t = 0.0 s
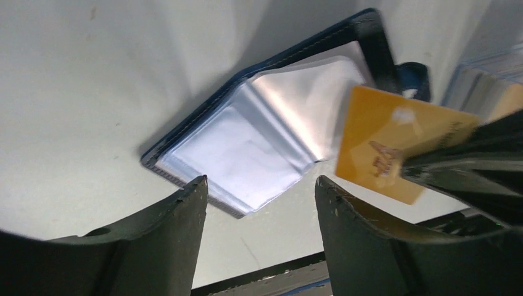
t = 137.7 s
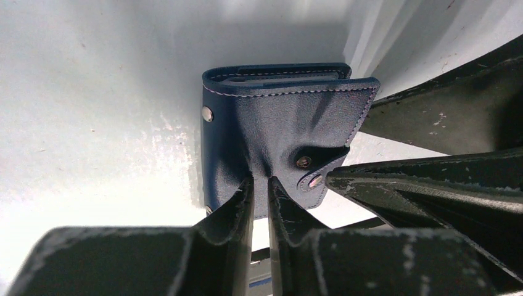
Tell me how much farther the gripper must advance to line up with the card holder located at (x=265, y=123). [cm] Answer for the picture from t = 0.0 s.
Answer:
Around 4.3 centimeters forward.
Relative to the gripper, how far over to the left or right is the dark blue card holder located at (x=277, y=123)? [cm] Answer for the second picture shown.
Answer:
Estimate: 0.8 centimeters right.
